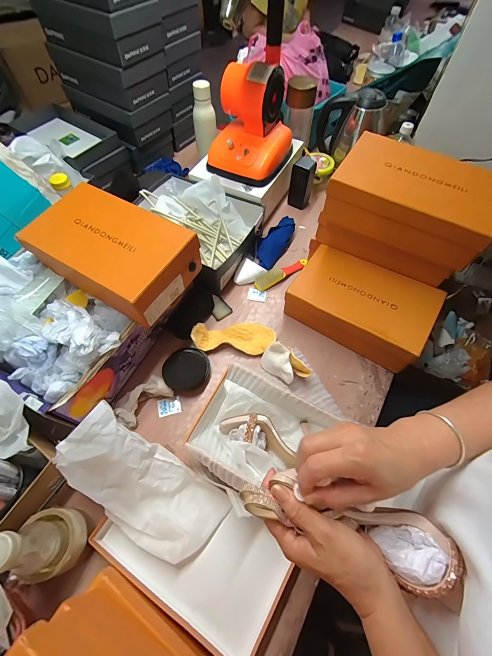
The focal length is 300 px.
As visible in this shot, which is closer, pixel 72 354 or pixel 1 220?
pixel 72 354

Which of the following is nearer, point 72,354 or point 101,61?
point 72,354

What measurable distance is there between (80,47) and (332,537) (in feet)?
3.76

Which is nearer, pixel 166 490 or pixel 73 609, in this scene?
pixel 73 609

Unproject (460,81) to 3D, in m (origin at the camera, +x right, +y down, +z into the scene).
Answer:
(0.584, -0.671, 0.812)

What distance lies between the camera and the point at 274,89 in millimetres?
714

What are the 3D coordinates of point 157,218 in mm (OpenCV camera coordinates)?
(-160, -199, 540)

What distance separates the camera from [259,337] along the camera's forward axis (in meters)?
0.68

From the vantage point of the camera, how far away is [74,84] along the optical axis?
86.5cm

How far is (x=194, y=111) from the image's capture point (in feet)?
2.80

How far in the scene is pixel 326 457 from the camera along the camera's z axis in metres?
0.26

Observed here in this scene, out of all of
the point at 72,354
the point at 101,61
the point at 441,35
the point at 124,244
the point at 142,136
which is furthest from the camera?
the point at 441,35

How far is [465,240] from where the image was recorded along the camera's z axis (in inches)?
19.76

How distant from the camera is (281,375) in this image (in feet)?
2.04

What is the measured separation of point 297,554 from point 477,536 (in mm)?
148

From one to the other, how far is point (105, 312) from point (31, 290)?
0.526ft

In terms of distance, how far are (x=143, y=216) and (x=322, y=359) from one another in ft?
1.54

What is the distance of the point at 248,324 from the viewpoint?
68.2 cm

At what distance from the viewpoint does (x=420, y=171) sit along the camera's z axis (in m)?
0.55

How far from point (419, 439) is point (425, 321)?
0.37m

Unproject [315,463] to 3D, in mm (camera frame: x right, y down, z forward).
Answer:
(61, 119, 262)

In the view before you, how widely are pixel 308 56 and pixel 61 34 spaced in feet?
2.25

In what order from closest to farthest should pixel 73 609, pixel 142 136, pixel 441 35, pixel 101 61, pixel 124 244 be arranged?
pixel 73 609 → pixel 124 244 → pixel 101 61 → pixel 142 136 → pixel 441 35
